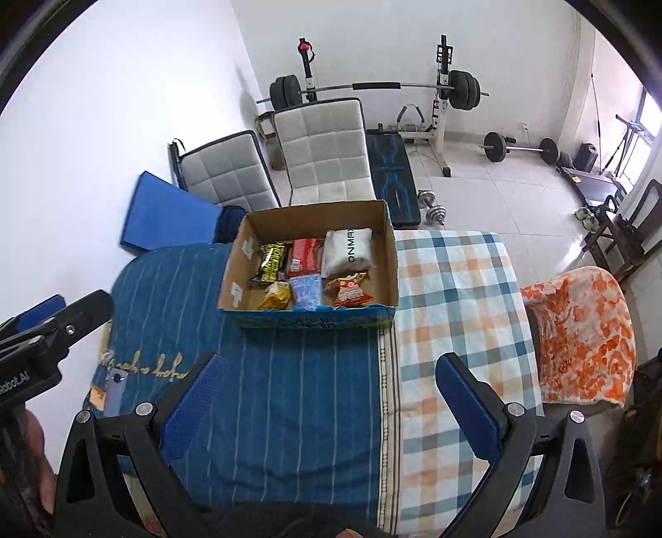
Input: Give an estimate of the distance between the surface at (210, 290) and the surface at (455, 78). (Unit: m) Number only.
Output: 1.81
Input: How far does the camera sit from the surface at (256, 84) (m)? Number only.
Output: 1.51
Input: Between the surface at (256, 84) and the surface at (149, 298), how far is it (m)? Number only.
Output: 1.85
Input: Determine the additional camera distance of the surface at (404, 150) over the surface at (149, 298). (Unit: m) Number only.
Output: 0.98
